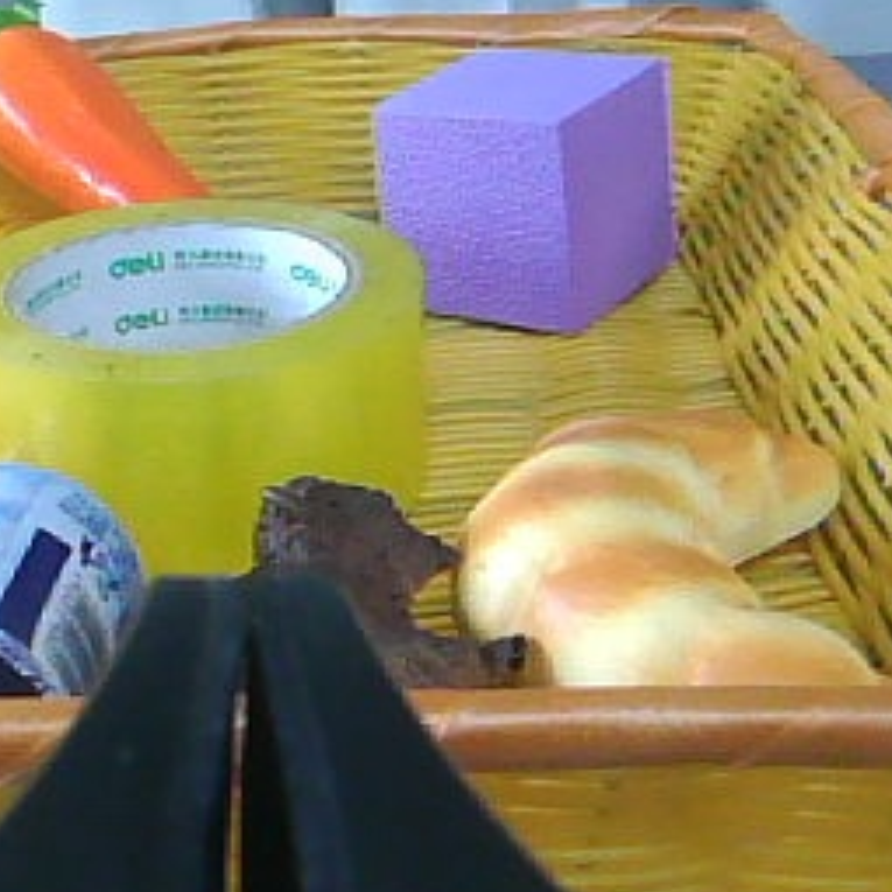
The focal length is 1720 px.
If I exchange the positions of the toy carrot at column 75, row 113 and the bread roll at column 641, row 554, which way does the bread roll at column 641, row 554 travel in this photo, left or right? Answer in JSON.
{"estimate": "left"}
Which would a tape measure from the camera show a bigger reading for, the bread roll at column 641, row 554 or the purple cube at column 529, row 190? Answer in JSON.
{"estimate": "the purple cube"}
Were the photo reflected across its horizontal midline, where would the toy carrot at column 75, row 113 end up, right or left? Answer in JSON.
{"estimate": "left"}
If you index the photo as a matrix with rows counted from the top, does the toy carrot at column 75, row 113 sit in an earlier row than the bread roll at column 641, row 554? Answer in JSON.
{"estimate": "yes"}
